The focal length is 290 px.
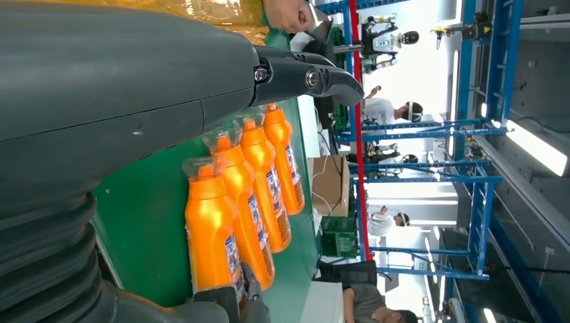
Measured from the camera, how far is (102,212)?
29.6 centimetres

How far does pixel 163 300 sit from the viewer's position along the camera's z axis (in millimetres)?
369

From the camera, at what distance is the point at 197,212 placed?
1.229 ft
